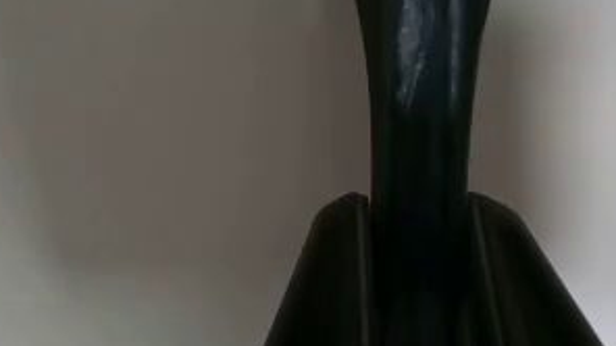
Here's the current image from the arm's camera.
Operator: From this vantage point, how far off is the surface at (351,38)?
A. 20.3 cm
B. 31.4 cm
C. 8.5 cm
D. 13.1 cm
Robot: D
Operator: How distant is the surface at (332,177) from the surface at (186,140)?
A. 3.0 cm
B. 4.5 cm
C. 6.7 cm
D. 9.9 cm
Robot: A
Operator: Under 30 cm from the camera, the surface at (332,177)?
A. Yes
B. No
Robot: A
